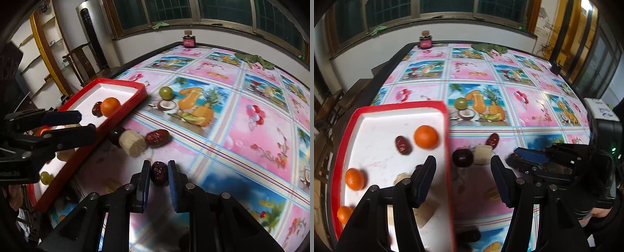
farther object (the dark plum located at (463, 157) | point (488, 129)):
Point (488, 129).
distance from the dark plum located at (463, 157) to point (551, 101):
32.6 centimeters.
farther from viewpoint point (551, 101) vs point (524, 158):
Point (551, 101).
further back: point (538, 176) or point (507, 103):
Point (507, 103).
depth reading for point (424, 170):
8.9 centimeters.
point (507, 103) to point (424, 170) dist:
23.1 centimeters.
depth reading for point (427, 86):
27.4 centimeters.
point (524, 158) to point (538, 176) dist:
5.4 centimeters.
